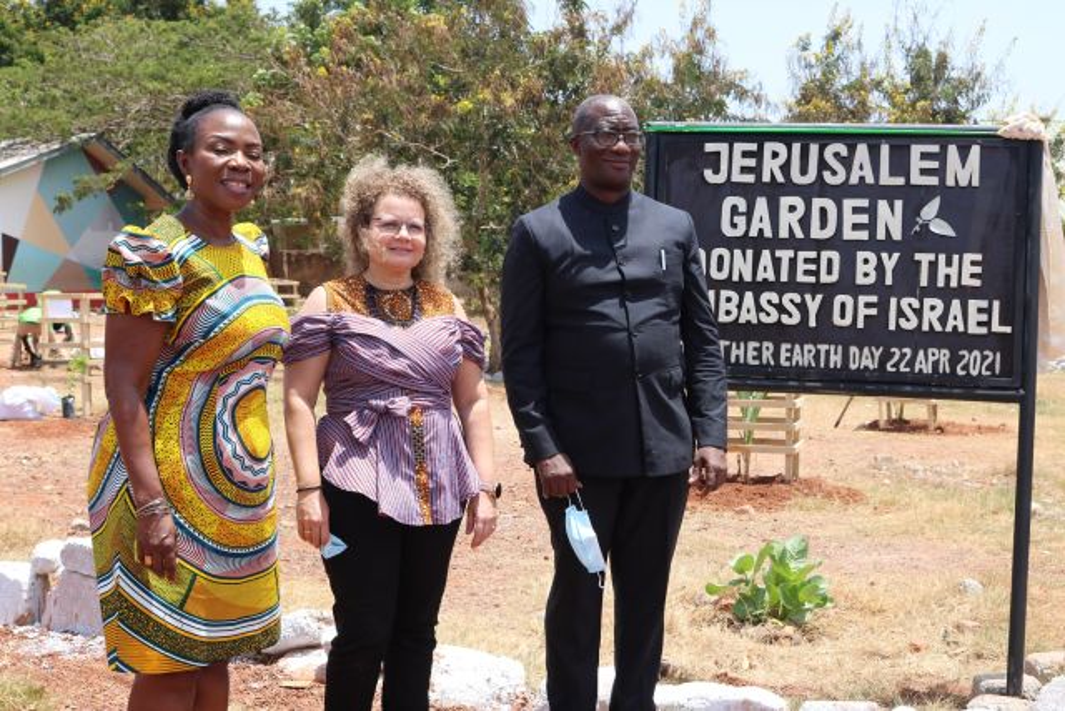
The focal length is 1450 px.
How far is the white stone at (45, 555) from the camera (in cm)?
595.3
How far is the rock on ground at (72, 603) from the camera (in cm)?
575.4
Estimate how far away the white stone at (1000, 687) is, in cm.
504.3
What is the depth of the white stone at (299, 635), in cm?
545.3
